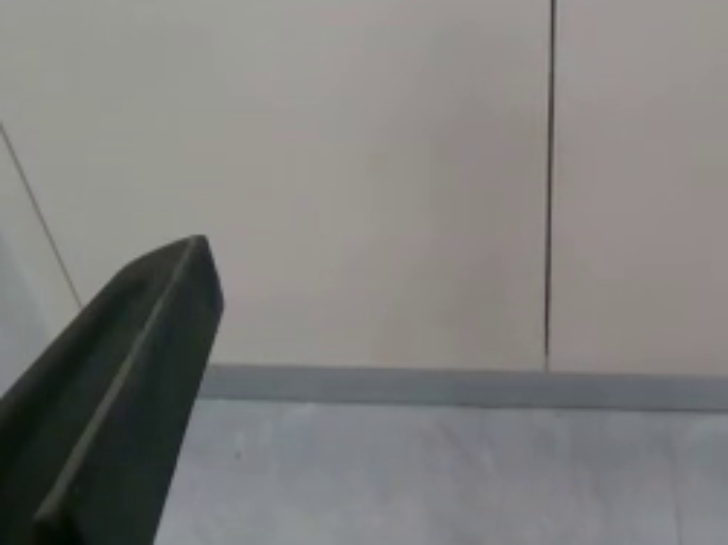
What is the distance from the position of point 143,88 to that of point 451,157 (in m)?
0.227

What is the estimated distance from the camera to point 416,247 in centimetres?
78.5

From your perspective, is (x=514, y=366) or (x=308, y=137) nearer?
(x=308, y=137)

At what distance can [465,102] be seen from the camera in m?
0.677

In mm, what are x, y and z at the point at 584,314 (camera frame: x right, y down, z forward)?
(193, 36, 811)

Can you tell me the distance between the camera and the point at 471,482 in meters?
0.948

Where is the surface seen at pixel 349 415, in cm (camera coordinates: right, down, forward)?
(-1.3, 15.4, 102.9)

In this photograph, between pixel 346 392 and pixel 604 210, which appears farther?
pixel 346 392

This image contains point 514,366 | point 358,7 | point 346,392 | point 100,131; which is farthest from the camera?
point 346,392

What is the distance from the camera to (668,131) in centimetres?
66.3

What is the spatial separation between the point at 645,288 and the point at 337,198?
0.872 ft

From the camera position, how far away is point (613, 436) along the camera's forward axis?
0.963 m

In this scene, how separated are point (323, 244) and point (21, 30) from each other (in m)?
0.267

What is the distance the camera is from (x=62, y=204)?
0.812m

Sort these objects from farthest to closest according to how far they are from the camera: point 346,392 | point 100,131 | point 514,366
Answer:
point 346,392 → point 514,366 → point 100,131

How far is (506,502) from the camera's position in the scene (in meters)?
0.925

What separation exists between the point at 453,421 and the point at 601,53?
1.599ft

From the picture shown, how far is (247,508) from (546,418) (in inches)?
12.56

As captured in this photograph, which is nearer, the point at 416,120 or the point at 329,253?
the point at 416,120

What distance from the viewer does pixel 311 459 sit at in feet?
3.276

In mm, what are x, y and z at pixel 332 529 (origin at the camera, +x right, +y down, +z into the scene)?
(-29, 252, 936)

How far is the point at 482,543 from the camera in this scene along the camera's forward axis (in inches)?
35.36

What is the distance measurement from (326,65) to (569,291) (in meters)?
0.282
